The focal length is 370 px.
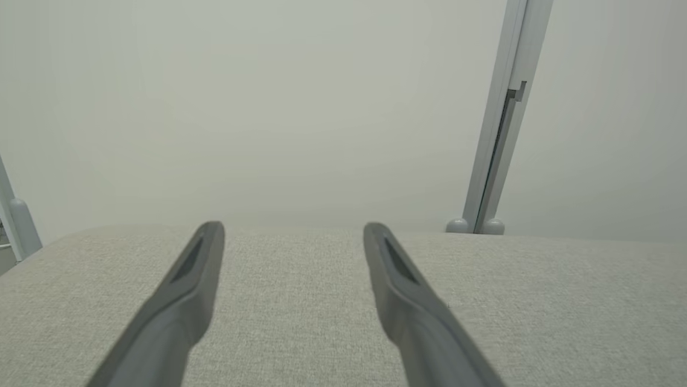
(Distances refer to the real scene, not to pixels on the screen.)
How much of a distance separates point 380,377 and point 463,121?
520 mm

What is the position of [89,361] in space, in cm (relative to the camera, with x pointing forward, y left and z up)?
(23.7, 18.3, -12.1)

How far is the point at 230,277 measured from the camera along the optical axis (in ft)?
1.10

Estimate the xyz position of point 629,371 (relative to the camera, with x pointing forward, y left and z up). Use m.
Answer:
(0.258, -0.197, -0.123)

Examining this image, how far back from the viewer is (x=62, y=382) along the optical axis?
8.65 inches

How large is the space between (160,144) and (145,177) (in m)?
0.09

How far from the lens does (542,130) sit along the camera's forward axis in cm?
67.1

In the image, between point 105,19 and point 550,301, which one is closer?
point 550,301

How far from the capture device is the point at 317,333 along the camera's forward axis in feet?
0.90

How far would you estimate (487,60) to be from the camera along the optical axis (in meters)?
0.62

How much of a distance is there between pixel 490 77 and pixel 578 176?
0.842 feet

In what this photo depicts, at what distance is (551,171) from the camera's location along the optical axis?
0.70 metres

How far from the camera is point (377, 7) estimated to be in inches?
23.07

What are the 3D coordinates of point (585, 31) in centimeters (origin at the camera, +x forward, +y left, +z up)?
(60.5, -37.7, 25.3)

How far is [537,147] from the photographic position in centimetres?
68.4

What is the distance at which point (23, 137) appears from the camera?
666mm

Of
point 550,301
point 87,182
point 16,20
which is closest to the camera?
point 550,301

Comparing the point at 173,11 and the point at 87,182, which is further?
the point at 87,182

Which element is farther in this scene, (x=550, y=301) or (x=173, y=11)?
(x=173, y=11)

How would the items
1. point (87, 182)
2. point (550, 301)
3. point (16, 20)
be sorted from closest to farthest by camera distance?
1. point (550, 301)
2. point (16, 20)
3. point (87, 182)

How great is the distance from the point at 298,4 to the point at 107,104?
39.7 centimetres

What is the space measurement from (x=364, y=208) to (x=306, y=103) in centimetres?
23.3

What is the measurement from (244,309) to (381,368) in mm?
119
